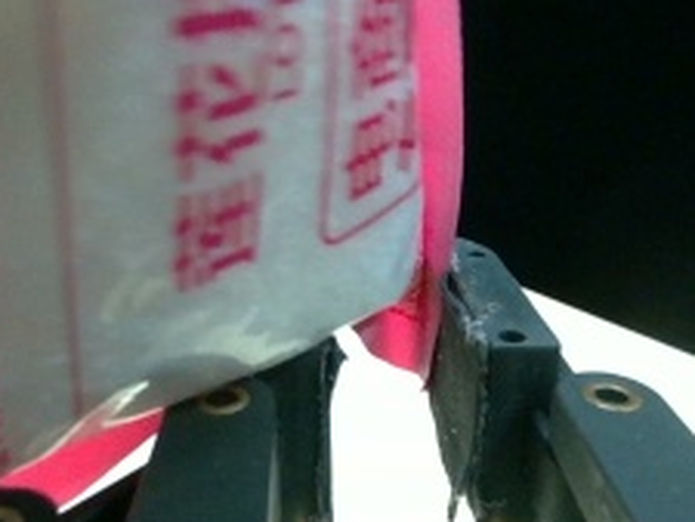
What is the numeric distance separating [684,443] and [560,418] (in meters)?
0.011

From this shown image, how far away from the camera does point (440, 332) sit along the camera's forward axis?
0.092 m

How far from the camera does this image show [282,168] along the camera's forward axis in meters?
0.065

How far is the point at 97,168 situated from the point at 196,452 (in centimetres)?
2.8

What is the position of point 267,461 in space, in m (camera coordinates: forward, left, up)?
(0.062, 0.008, -0.019)

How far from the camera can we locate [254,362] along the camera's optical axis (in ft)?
0.243

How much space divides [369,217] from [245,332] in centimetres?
1.9

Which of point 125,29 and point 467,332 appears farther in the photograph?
point 467,332

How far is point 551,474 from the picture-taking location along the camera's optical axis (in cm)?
7.3

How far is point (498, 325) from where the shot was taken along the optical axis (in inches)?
3.10

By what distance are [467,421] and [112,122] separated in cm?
5.2

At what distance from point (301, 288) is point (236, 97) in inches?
0.96

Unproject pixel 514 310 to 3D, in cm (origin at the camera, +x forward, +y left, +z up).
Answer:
(8.3, -2.0, -0.6)

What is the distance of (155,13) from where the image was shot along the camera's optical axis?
50 millimetres

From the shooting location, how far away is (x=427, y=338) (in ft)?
0.309

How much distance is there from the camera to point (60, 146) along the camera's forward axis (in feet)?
0.166

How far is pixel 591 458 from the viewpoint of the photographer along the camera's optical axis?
0.206ft

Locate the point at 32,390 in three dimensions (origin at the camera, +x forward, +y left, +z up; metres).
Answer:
(0.060, 0.029, -0.012)

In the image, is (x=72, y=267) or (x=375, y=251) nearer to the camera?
(x=72, y=267)
